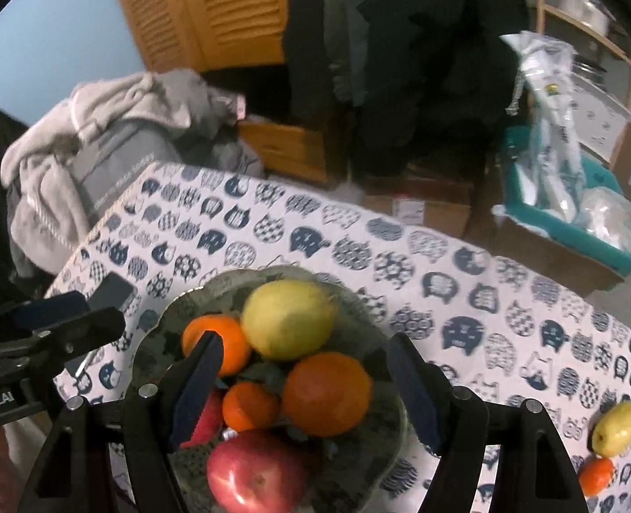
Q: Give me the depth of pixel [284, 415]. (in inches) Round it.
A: The depth of pixel [284, 415] is 7 inches.
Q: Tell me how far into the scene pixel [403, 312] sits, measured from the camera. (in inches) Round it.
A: From the viewpoint of this photo, pixel [403, 312] is 10 inches away.
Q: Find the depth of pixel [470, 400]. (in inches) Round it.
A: The camera is separated from pixel [470, 400] by 3 inches.
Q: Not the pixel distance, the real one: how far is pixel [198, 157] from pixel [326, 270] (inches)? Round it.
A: Between pixel [198, 157] and pixel [326, 270], the distance is 25 inches.
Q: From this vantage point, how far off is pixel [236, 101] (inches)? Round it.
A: From where the picture was taken, pixel [236, 101] is about 31 inches away.
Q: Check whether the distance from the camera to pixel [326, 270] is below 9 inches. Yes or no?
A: No
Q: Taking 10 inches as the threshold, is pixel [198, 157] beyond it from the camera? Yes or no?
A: Yes
